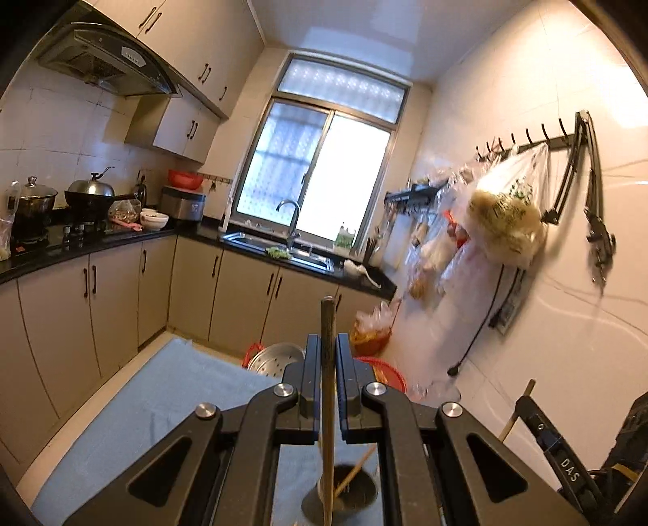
Work out how far the metal steamer @ [275, 358] is from the camera's viewpoint. Tell me briefly. Answer: Maybe 91.8 cm.
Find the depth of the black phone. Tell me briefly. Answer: I can't see the black phone here.
Please determine how far apart the point at [176, 214] and the dark round holder @ [358, 488] are. Tell me briefly. Answer: It's about 157.6 cm.
Find a red basket. Give the pixel, then the depth in centimetres. Answer: [390, 376], 91.3 cm
distance the blue cloth @ [162, 405] and the point at [302, 189]
Tell me briefly. Answer: Around 187.8 cm.
